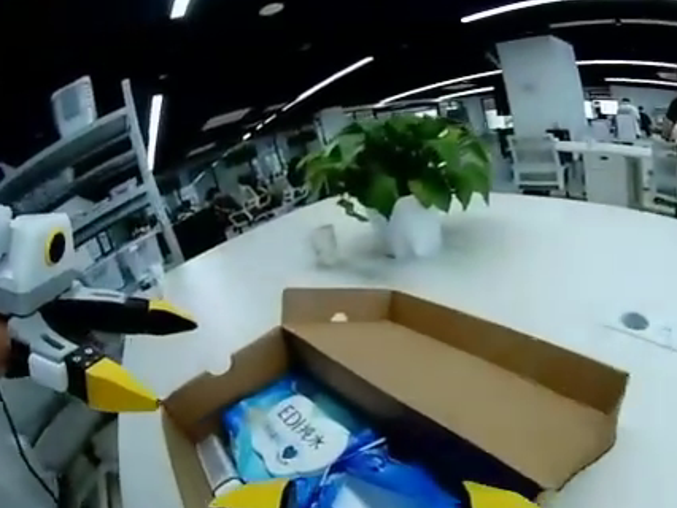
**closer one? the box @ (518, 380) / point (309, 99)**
Going with the box @ (518, 380).

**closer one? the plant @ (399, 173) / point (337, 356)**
Going with point (337, 356).

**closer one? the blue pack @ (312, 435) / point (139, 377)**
Going with the blue pack @ (312, 435).

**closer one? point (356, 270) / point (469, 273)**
Going with point (469, 273).

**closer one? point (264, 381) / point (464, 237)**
Going with point (264, 381).

